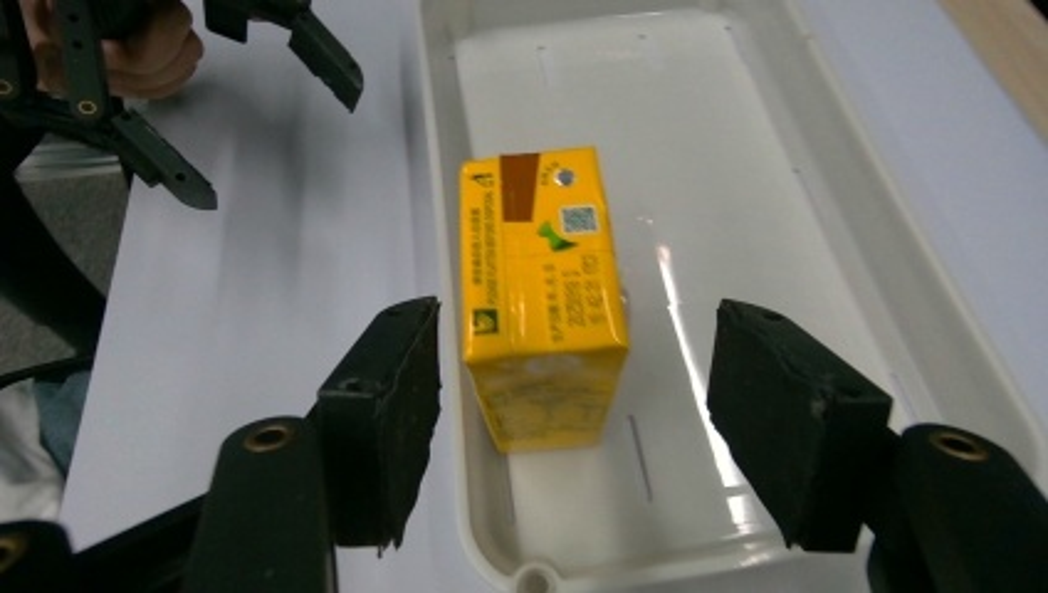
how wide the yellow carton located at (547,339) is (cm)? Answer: 3.9
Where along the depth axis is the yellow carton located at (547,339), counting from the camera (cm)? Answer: 12.9
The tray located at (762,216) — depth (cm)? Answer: 26.5
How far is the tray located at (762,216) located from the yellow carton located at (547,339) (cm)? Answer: 18.4
